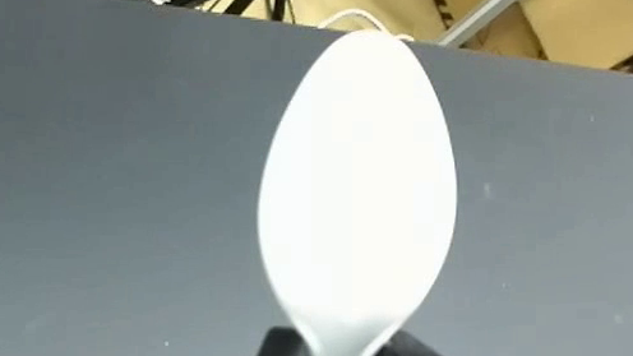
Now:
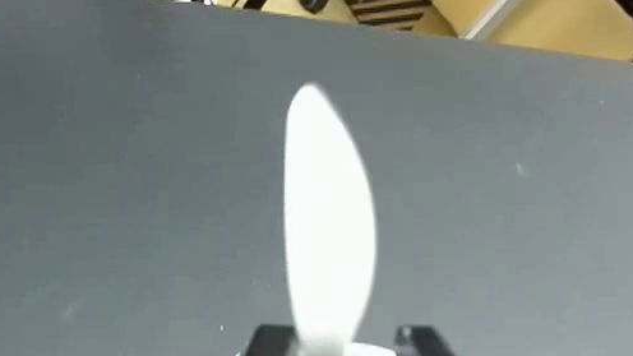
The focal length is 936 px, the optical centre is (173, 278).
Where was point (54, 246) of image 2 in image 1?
[30, 262]
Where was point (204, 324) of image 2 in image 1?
[153, 340]
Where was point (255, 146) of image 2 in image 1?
[232, 164]
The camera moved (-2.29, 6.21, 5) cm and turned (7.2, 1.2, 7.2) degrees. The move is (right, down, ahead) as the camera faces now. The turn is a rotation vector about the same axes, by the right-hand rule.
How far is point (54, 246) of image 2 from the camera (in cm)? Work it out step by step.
In image 1: (30, 262)
Lens distortion: small
Corrected for the turn = (30, 262) rotated by (-7.2, -1.2, -7.2) degrees = (15, 399)
Shift in y = 399 - 246 = 153 px
Pixels from centre = 399 - 278 = 121 px
Depth = (focal length × move down - pixels from centre × move ahead) / shift = (936 × 6.21 - 121 × 5) / 153 = (5812.56 - 605) / 153 = 5207.56 / 153 = 34.0 cm
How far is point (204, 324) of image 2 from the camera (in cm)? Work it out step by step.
In image 1: (153, 340)
Lens distortion: small
Corrected for the turn = (153, 340) rotated by (-7.2, -1.2, -7.2) degrees = (148, 463)
Shift in y = 463 - 324 = 139 px
Pixels from centre = 463 - 278 = 185 px
Depth = (focal length × move down - pixels from centre × move ahead) / shift = (936 × 6.21 - 185 × 5) / 139 = (5812.56 - 925) / 139 = 4887.56 / 139 = 35.2 cm
